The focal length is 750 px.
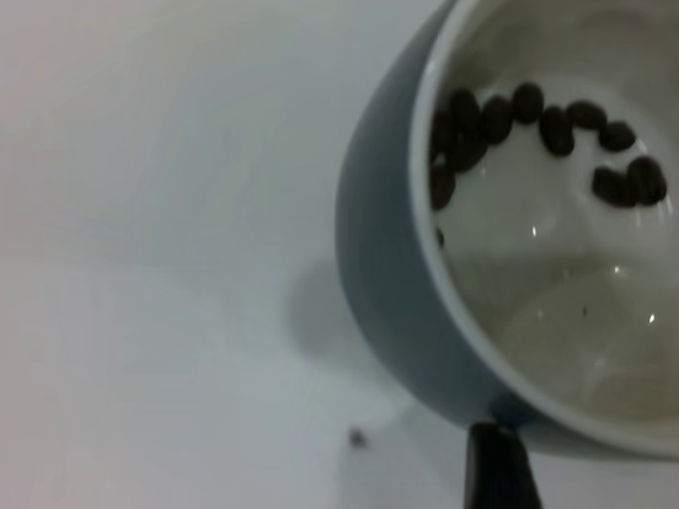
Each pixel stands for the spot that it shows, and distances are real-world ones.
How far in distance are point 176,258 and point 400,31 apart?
0.090 meters

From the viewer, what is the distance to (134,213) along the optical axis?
0.201m

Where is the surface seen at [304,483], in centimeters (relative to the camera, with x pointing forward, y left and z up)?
(18.9, 0.9, -5.8)

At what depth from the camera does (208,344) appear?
0.196 meters

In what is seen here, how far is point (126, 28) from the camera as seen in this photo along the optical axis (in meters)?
0.209

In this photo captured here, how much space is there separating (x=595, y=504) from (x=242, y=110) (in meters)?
0.138

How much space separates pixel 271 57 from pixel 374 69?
0.029 m

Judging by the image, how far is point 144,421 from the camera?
193mm

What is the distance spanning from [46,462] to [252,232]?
0.078 meters

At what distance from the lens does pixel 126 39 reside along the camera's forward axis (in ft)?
0.683

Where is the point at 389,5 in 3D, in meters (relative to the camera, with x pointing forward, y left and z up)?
(0.218, -0.014, 0.072)

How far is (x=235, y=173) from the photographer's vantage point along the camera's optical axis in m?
0.204

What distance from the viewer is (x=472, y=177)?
0.198 m

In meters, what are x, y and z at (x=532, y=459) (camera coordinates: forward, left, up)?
(0.188, -0.049, -0.052)

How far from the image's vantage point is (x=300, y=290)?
199 millimetres

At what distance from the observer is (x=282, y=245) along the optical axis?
0.201 meters

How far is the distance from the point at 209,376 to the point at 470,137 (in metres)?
0.092

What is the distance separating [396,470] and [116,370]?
76mm
